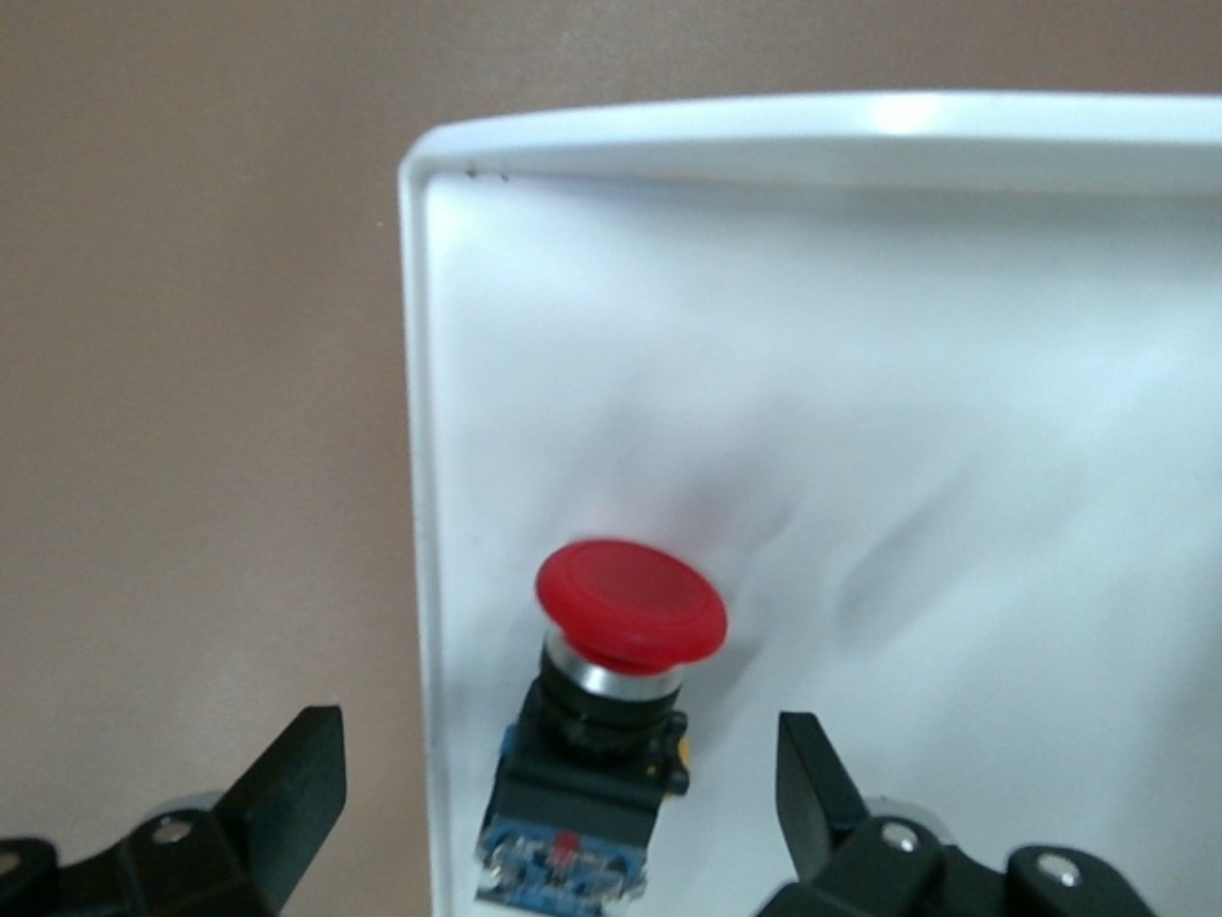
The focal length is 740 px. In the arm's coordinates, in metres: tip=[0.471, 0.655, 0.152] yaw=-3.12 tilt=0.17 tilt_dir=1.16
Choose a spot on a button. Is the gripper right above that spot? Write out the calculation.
Button: pixel (608, 726)
Going straight down, the gripper lands at: (567, 730)
Error right in the picture ≈ 0.010 m
Error up in the picture ≈ 0.009 m
Picture right, in the arm's axes = (cos(yaw), sin(yaw)) = (cos(-3.12), sin(-3.12)) = (-1.000, -0.022)
Picture up, in the arm's axes = (-sin(yaw), cos(yaw)) = (0.022, -1.000)
Move = error right × picture right + error up × picture up = 0.010 × (-1.000, -0.022) + 0.009 × (0.022, -1.000) = (-0.010, -0.009) m
Target = tip + move = (0.471, 0.655) + (-0.010, -0.009) = (0.461, 0.646) m
Distance to move = √((-0.010)² + (-0.009)²) = 0.013 m
Lined up (within 0.02 m)? 0.013 < 0.02, so yes
